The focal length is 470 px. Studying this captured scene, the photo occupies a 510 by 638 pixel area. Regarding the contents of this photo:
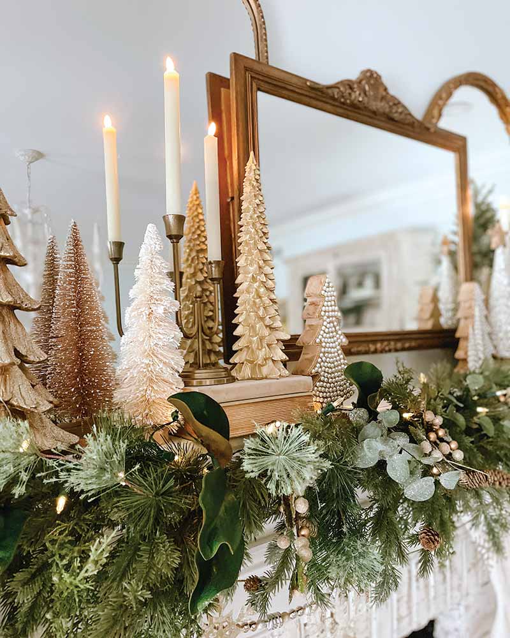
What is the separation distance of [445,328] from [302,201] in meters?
0.56

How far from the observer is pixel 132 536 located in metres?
0.50

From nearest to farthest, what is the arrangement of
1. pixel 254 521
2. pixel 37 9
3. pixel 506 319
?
pixel 254 521
pixel 37 9
pixel 506 319

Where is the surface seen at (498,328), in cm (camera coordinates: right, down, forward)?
(66, 3, 128)

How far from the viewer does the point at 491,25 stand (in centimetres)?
129

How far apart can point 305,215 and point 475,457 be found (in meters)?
0.59

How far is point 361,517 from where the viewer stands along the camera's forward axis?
654 millimetres

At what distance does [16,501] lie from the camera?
0.52 meters

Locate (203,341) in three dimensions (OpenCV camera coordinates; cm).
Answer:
(-8, 4, 76)

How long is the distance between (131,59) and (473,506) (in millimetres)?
966

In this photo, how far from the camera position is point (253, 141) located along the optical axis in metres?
0.88

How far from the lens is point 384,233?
4.08 ft

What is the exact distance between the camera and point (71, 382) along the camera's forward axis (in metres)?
0.68

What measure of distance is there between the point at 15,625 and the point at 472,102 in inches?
63.6

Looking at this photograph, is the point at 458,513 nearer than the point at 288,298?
Yes

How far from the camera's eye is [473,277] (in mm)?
1383

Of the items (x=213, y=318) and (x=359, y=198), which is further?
(x=359, y=198)

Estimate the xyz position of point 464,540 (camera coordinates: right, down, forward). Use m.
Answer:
(0.54, 0.58, 1.23)

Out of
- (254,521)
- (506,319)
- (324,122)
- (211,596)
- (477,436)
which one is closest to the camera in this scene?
(211,596)

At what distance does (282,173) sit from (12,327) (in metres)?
0.62

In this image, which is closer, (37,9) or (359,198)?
(37,9)

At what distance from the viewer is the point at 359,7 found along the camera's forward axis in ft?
3.63

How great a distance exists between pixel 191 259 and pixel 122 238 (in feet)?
0.39
